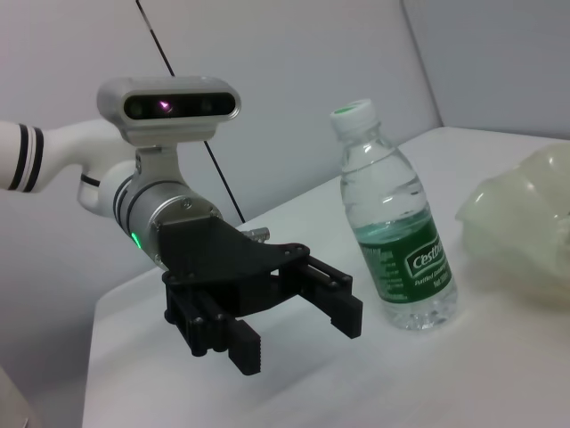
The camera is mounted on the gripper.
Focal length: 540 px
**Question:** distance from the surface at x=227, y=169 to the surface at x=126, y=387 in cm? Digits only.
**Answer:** 40.3

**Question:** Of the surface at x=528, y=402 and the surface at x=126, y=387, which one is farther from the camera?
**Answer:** surface at x=126, y=387

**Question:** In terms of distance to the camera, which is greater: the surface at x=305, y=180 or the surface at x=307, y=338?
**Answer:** surface at x=305, y=180

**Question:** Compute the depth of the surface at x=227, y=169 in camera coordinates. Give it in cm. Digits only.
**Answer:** 84.2

